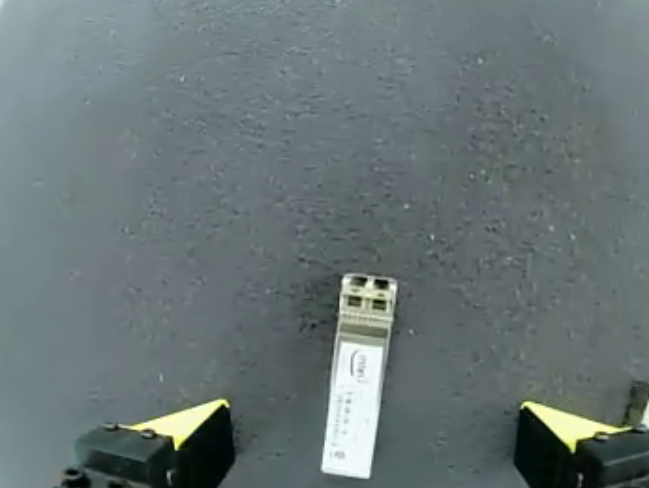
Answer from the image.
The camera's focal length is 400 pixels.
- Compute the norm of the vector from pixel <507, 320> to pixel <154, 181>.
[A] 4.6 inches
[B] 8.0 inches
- A
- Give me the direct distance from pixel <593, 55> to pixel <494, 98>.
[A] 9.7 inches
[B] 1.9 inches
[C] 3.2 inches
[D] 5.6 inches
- B
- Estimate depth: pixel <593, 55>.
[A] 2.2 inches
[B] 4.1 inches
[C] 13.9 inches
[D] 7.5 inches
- B
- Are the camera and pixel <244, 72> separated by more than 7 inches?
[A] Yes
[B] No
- B
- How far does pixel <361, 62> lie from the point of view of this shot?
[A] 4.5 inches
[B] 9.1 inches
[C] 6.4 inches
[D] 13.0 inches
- A
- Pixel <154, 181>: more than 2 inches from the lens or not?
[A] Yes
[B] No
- A
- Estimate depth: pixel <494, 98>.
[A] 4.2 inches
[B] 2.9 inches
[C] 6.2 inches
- A
